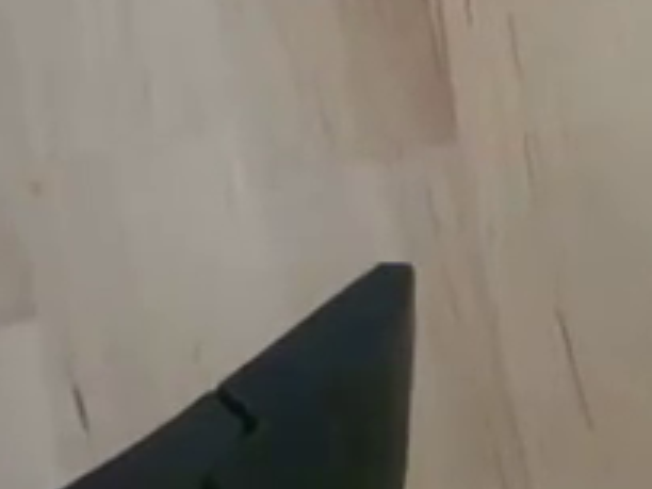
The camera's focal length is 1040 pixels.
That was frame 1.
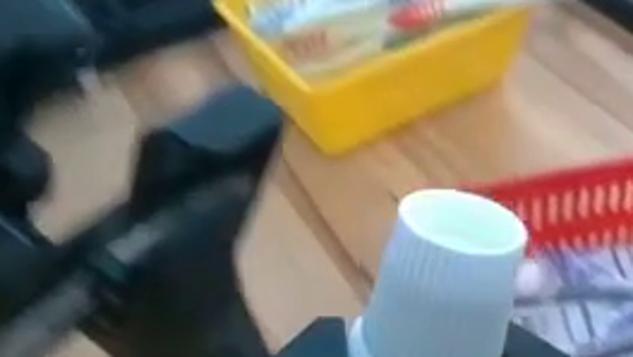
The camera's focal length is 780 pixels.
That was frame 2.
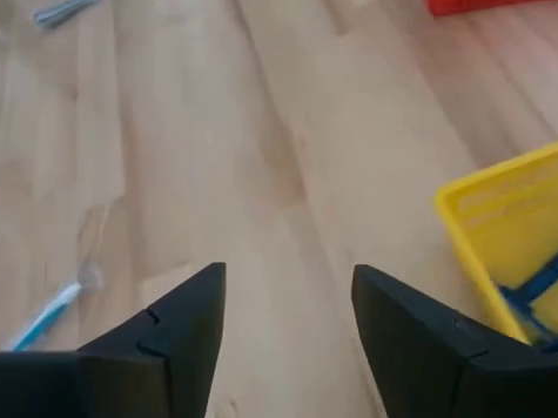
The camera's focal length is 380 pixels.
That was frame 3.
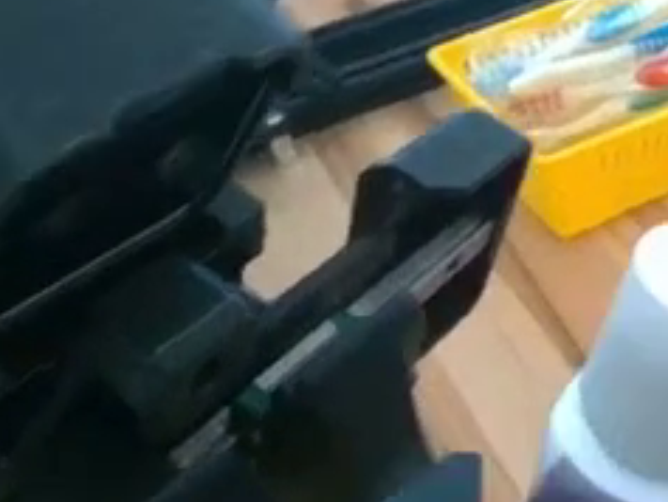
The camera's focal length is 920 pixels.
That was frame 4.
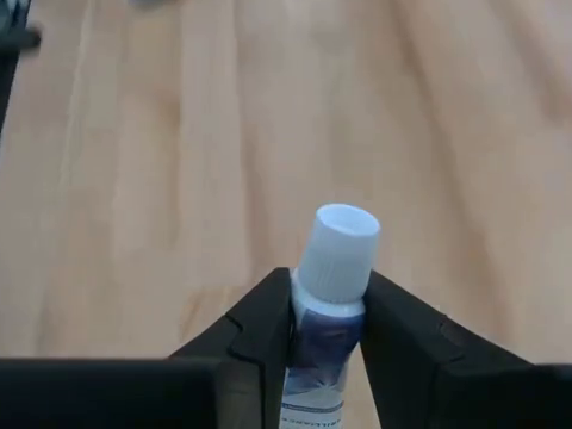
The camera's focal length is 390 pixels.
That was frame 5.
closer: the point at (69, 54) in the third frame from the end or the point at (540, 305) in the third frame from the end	the point at (540, 305) in the third frame from the end
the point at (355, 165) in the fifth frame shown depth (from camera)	10.1 inches
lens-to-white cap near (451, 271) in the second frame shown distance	3.3 inches
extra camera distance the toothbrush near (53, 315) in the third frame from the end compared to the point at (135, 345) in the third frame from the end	8.2 inches
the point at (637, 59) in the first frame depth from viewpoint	8.8 inches
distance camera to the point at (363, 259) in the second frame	14.5 inches
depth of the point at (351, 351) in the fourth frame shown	5.7 inches
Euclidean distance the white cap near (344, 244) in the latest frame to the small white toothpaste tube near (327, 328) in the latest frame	0.8 inches
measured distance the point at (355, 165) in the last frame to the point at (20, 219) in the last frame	9.3 inches
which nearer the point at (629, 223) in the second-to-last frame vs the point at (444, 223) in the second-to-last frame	the point at (444, 223) in the second-to-last frame
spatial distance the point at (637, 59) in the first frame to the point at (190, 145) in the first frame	3.9 inches
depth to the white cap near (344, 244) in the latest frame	3.3 inches
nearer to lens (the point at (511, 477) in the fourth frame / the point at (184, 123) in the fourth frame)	the point at (184, 123) in the fourth frame
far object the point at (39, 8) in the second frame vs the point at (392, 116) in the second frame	the point at (392, 116) in the second frame
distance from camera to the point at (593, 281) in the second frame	12.7 inches
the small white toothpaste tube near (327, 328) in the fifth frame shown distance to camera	3.4 inches
